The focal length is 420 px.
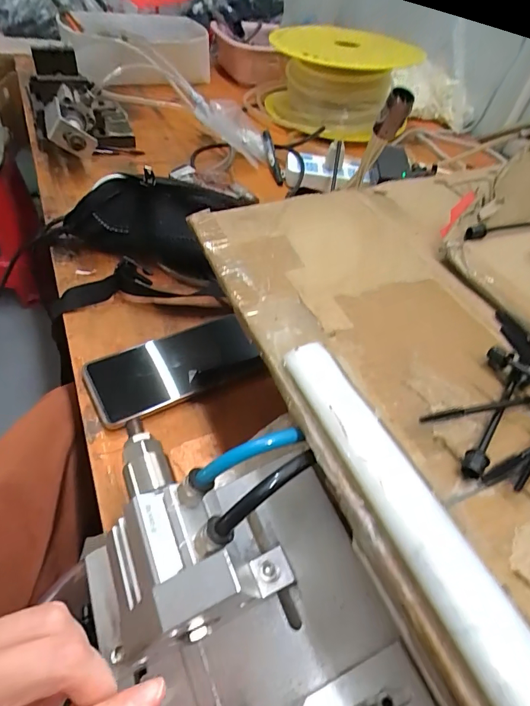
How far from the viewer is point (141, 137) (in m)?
0.775

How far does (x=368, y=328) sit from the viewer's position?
26.8 cm

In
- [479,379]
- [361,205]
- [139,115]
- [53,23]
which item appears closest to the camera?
[479,379]

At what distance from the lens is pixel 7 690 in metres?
0.147

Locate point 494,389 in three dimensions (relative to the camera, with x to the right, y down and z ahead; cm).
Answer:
(13.4, 2.1, 24.4)

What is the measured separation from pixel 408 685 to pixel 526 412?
0.151 metres

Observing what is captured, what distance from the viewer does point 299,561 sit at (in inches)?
9.89

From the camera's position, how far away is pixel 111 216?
48.7 cm

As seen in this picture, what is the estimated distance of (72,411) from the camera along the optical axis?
1.441ft

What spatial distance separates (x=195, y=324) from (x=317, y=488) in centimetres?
22.8

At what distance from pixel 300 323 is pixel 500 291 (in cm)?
14.5

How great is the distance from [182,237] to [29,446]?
275 mm

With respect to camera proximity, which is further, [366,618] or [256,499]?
[366,618]

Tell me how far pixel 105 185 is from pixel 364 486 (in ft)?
1.408

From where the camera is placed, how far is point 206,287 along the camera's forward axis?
49.2 cm

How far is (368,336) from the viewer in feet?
0.862

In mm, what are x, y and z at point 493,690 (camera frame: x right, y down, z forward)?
(76, 113, 140)

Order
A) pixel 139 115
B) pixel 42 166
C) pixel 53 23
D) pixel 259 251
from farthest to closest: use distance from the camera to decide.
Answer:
pixel 53 23
pixel 139 115
pixel 42 166
pixel 259 251

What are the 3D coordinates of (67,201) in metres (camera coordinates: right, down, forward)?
(-0.283, -0.218, 0.601)

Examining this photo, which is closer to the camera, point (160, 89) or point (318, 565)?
point (318, 565)

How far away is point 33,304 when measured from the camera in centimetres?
148.4

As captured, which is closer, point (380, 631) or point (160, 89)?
point (380, 631)

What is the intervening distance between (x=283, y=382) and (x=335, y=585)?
120mm
